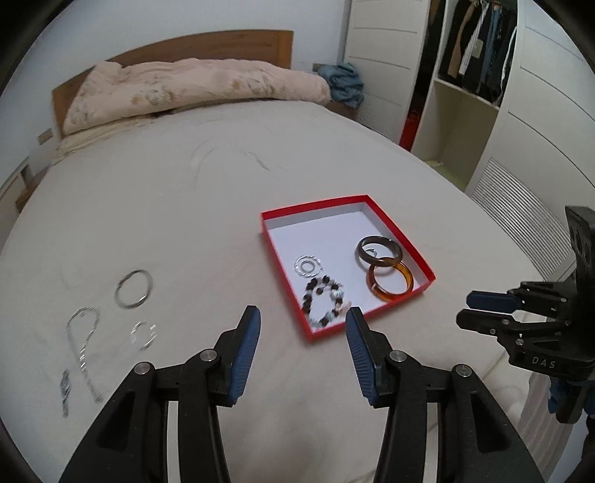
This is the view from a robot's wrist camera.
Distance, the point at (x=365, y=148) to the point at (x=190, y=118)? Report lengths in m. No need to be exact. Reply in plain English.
The direct distance between the point at (x=365, y=148) and the point at (x=190, y=118) works out to 0.81 m.
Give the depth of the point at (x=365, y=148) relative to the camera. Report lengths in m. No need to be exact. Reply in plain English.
Relative to the camera, the point at (x=365, y=148) sits at a depth of 0.70 m.
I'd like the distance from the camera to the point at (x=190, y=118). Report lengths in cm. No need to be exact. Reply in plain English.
The z-distance from the camera to the point at (x=190, y=118) is 85 cm.
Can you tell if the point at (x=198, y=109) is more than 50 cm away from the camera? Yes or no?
Yes
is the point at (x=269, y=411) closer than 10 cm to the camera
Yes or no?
No
